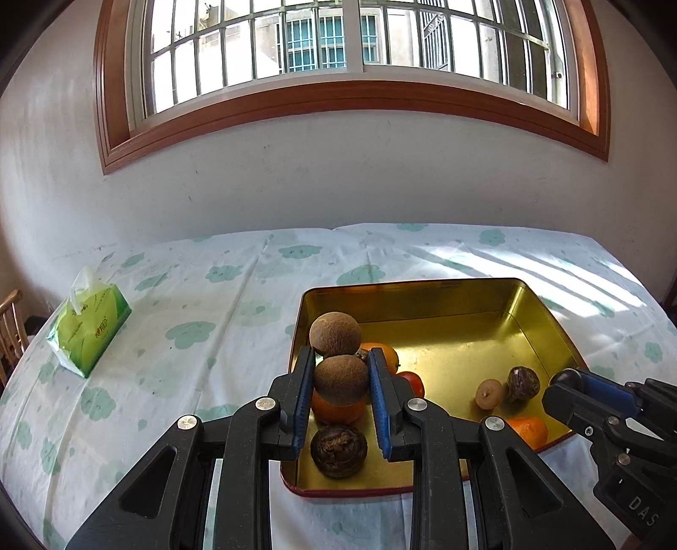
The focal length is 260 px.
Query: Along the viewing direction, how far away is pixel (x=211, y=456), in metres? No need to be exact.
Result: 0.06 metres, roughly.
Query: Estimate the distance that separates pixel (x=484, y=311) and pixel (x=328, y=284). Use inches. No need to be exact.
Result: Around 8 inches, point to point.
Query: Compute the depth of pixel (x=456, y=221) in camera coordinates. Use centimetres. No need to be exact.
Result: Roughly 57 centimetres.
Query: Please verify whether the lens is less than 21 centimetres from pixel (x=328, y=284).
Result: No.
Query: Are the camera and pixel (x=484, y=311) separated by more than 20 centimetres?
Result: Yes.
